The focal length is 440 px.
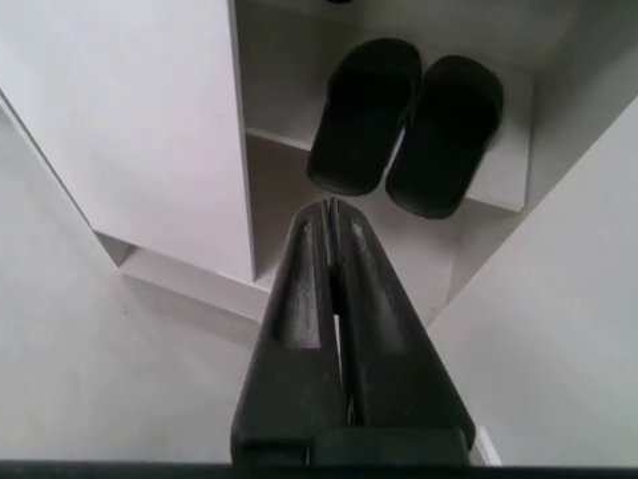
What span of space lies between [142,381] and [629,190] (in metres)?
0.729

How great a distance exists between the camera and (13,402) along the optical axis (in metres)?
0.705

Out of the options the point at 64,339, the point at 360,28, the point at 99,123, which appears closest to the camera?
the point at 99,123

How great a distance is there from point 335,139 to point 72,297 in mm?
631

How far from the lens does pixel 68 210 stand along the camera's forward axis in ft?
2.948

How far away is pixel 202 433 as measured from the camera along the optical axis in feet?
2.283

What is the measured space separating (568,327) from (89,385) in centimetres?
72.3

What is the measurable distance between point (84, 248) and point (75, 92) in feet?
1.891

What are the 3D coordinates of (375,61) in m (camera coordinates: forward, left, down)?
(0.468, -0.060, -0.191)

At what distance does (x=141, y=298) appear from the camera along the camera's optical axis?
795mm

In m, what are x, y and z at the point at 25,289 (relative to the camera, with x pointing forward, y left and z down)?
(0.809, 0.568, 0.097)

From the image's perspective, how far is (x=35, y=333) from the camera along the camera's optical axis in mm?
766

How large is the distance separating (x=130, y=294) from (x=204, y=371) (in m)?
0.207

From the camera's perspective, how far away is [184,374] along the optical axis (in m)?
0.740

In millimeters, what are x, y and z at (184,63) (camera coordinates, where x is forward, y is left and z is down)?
(318, 101, -132)

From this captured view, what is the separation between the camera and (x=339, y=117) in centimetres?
47.0

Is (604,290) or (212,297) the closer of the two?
(604,290)

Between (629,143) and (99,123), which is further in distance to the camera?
(99,123)

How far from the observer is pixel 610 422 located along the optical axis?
0.979ft

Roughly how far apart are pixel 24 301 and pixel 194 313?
0.335m

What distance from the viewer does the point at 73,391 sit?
0.716 metres

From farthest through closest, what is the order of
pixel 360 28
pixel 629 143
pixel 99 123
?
pixel 360 28 > pixel 99 123 > pixel 629 143

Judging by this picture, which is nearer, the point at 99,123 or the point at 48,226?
the point at 99,123
